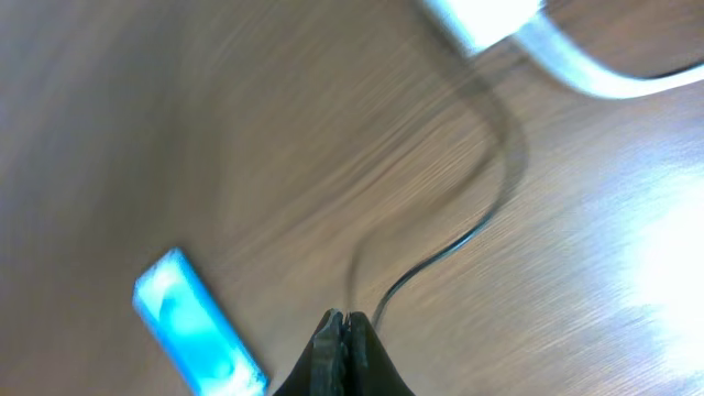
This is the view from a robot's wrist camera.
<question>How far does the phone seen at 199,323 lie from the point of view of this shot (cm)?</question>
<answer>34.2 cm</answer>
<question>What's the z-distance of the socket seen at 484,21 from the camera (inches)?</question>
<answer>9.9 in</answer>
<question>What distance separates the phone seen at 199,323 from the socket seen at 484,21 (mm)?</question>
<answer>356 mm</answer>
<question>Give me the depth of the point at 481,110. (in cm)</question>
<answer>27.0 cm</answer>
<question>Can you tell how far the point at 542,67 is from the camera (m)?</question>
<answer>0.257 m</answer>
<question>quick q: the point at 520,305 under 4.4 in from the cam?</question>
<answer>no</answer>
